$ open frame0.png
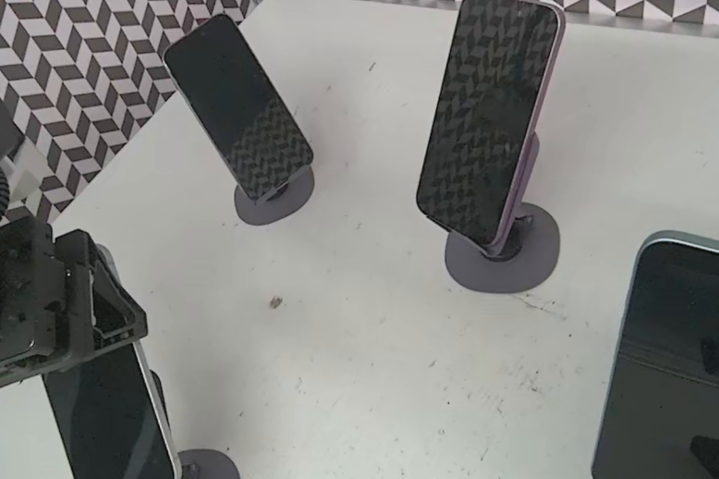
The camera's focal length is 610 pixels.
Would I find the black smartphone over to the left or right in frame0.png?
left

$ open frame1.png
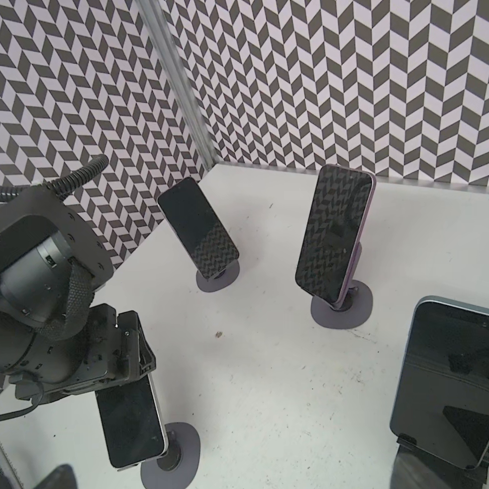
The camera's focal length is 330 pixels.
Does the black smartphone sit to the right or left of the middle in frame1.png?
right

